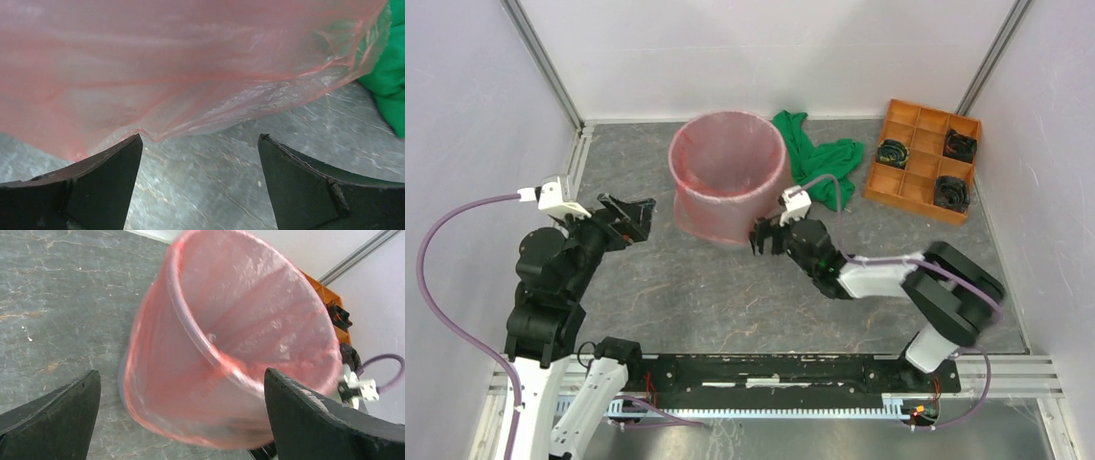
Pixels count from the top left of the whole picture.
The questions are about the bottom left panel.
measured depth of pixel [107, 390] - 47 centimeters.
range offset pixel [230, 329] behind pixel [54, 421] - 39 centimeters.
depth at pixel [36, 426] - 8 centimeters.
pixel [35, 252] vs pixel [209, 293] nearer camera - Pixel [209, 293].
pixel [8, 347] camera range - 42 centimeters.
